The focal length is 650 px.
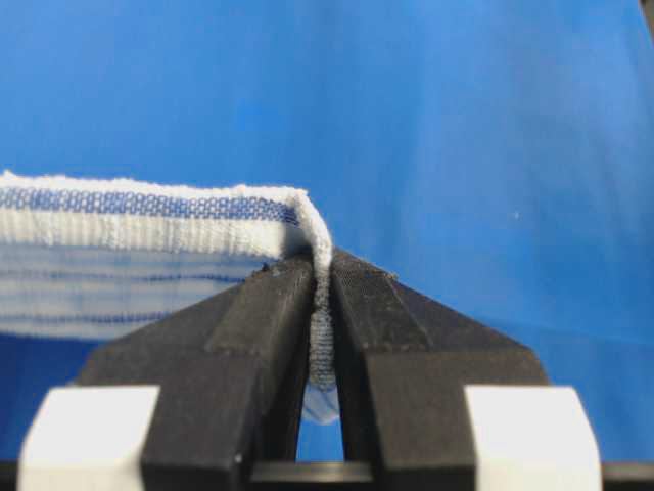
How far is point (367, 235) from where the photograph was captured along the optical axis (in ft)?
1.00

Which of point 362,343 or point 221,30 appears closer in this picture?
point 362,343

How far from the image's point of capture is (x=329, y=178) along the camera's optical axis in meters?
0.31

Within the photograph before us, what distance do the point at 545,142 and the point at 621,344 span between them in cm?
11.9

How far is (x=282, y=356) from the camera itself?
0.351 feet

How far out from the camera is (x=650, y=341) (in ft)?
1.08

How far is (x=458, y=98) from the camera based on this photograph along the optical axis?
36.3cm

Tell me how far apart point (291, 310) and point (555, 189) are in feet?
0.91

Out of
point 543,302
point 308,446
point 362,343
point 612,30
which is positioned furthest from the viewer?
point 612,30

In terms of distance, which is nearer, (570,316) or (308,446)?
(308,446)

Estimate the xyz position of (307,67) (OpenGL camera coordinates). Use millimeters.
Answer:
(-4, 92, -341)

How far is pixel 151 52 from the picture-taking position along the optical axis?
0.32m

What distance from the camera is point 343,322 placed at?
0.12 meters

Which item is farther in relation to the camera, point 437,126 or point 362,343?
point 437,126

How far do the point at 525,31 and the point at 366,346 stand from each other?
36.4 cm

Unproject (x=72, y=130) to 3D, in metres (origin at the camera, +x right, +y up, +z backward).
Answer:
(-0.106, 0.049, -0.283)

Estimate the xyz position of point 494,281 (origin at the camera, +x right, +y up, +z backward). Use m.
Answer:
(0.087, -0.019, -0.315)

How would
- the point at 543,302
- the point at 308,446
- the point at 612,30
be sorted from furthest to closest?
the point at 612,30
the point at 543,302
the point at 308,446

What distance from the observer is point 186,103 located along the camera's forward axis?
308mm

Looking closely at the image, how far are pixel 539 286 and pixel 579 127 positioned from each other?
0.12 meters

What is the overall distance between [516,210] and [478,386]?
0.27 m

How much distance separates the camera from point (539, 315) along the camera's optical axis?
0.31 meters

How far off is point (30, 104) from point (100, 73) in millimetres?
37
